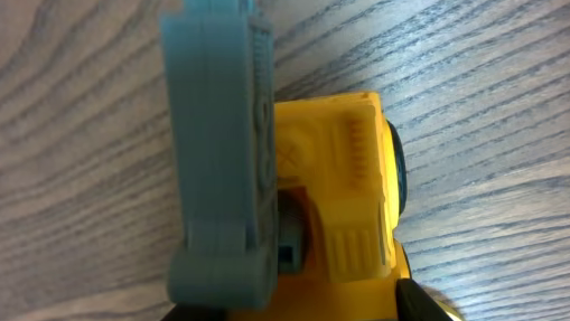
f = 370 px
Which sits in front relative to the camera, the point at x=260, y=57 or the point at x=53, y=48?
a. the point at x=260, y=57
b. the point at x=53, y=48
a
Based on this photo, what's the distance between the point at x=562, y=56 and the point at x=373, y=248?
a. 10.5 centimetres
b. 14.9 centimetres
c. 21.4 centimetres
a
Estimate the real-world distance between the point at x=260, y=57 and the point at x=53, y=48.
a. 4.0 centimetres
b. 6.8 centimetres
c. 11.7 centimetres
c
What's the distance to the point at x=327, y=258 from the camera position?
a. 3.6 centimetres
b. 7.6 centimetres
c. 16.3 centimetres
b
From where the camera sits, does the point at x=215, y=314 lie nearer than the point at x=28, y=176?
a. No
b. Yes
b
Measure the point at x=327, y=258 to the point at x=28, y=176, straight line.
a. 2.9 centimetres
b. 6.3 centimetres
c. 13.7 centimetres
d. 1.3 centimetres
c
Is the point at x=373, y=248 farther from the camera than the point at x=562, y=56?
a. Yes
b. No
b
